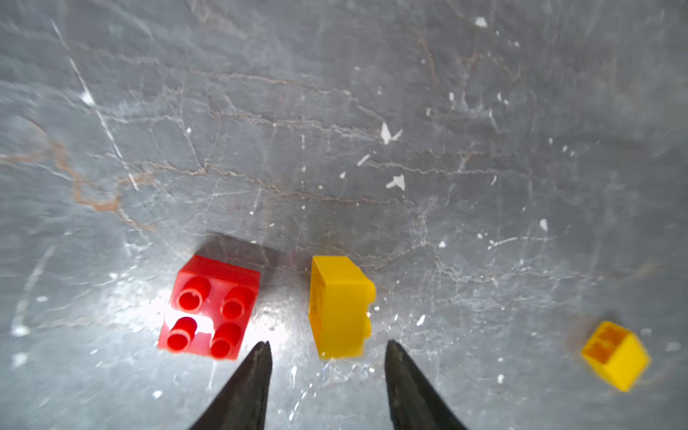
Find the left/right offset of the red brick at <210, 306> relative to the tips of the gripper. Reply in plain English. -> Laterally, the red brick at <210, 306> lies away from the gripper tips by 4.9 centimetres to the left.
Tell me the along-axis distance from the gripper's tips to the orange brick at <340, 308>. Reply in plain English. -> The approach depth from the fingertips to the orange brick at <340, 308> is about 0.7 centimetres.
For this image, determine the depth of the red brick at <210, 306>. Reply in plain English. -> The camera sees the red brick at <210, 306> at a depth of 9.7 centimetres.
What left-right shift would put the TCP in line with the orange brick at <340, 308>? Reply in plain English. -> Taken left-right from the claw, the orange brick at <340, 308> is located 0.3 centimetres to the right.
